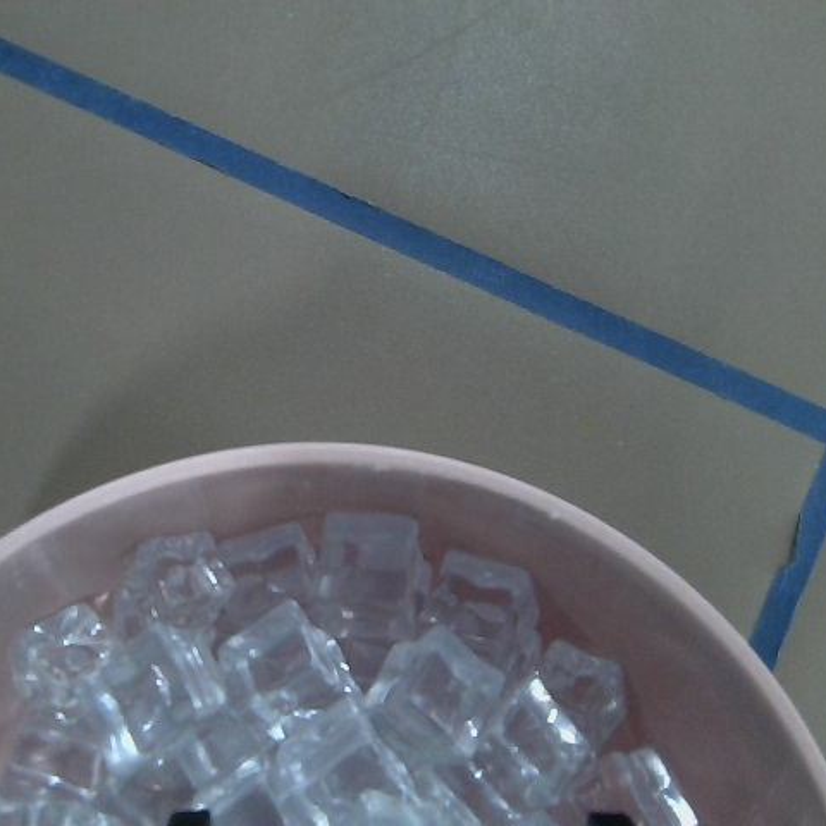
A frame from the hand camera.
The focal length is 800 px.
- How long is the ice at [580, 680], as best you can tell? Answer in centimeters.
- Approximately 2.4 cm.
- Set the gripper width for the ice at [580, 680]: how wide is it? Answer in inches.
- I'd put it at 0.6 in.
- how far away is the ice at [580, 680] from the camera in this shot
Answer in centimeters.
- That's 18.8 cm.
